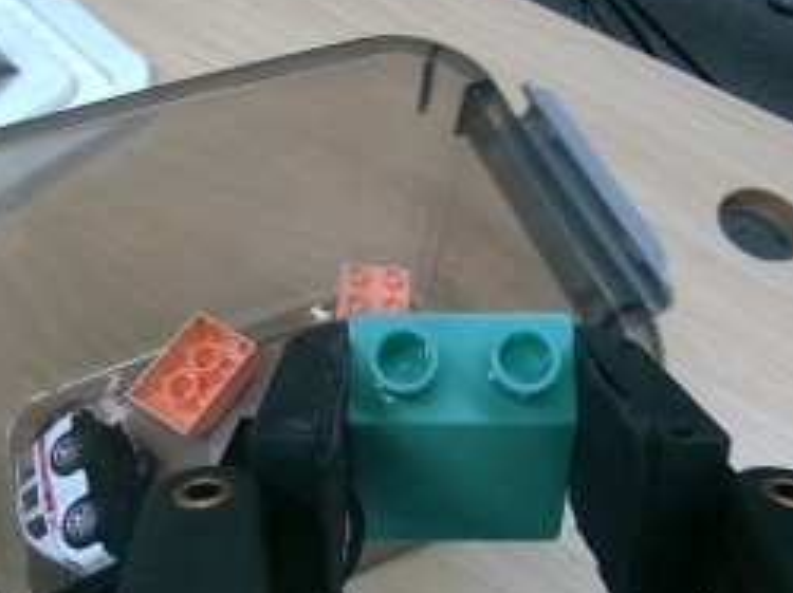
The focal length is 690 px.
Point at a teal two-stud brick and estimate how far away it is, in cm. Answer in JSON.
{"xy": [461, 385], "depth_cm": 9.4}
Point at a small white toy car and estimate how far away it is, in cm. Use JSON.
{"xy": [84, 483], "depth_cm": 24.5}
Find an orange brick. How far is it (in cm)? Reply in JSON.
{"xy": [201, 372], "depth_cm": 28.9}
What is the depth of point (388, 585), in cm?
27.6
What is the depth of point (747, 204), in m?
0.388
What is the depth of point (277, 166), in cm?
26.5
